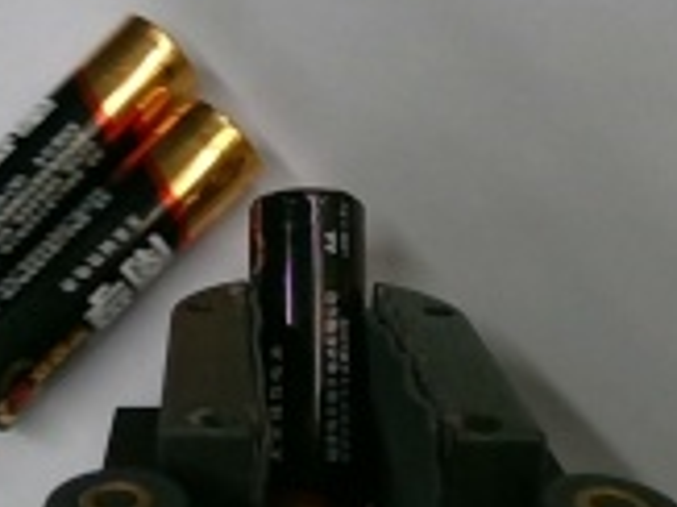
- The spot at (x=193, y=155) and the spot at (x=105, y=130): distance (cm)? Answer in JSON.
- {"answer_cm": 1.2}
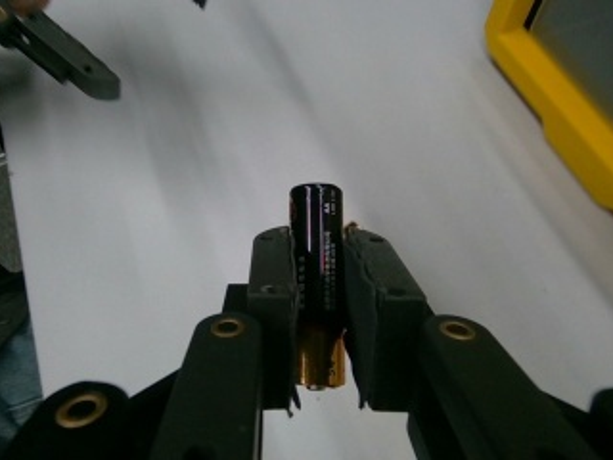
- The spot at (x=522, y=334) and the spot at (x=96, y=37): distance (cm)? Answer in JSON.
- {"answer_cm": 35.2}
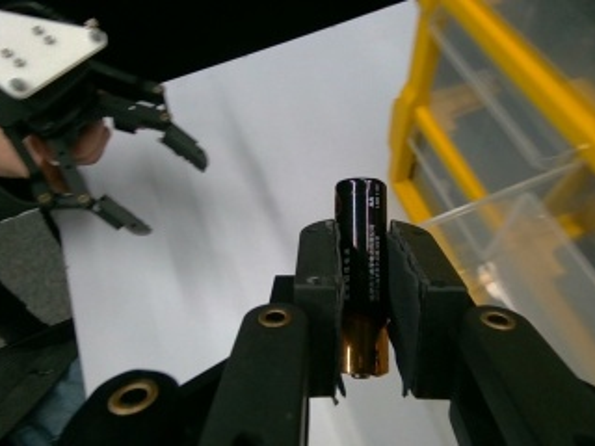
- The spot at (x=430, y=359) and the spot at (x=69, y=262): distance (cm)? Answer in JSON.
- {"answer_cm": 40.7}
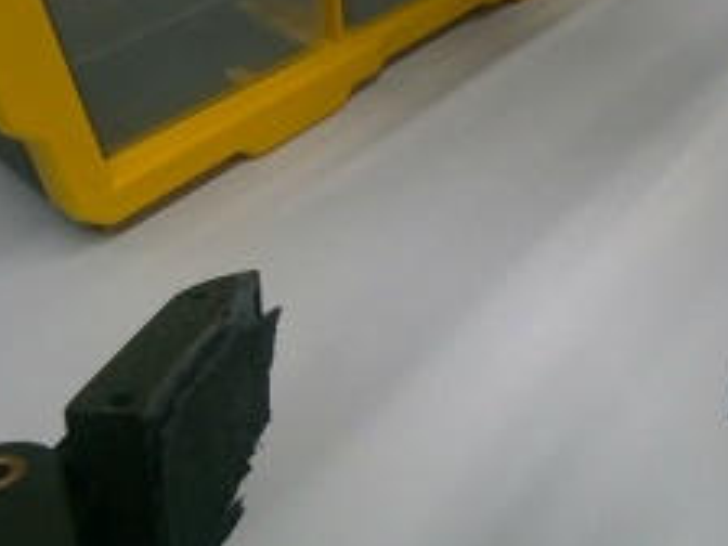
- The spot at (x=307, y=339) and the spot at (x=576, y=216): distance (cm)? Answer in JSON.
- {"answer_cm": 11.8}
